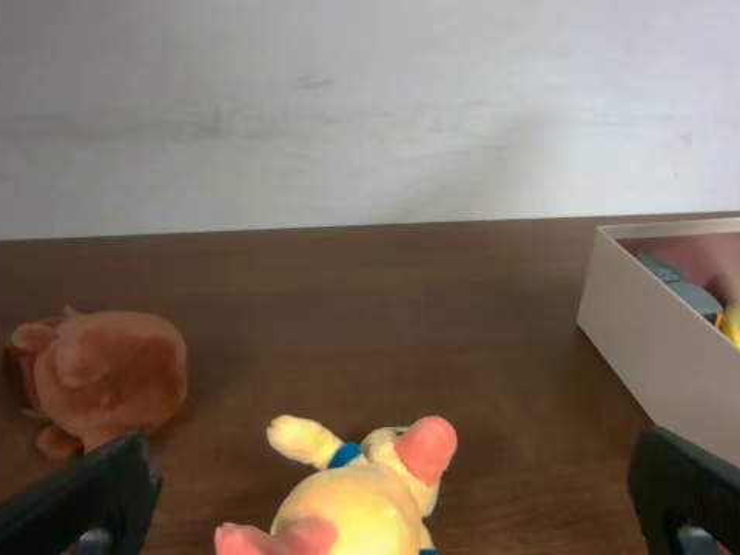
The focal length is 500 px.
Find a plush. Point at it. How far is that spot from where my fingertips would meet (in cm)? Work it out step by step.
Where the fingertips would meet: at (393, 455), depth: about 9.5 cm
Plush: at (99, 361), depth: about 28.8 cm
Forward = object depth - fingertip depth = 28.8 - 9.5 = 19.3 cm
Right of the fingertips: about -17.3 cm
Down from the fingertips: about 1.5 cm
Distance = sqrt(forward^2 + right^2 + down^2) = sqrt(19.3^2 + (-17.3)^2 + 1.5^2) = 26.0 cm
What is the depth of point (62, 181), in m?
0.547
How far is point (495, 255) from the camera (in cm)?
54.2
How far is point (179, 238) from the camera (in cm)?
57.8
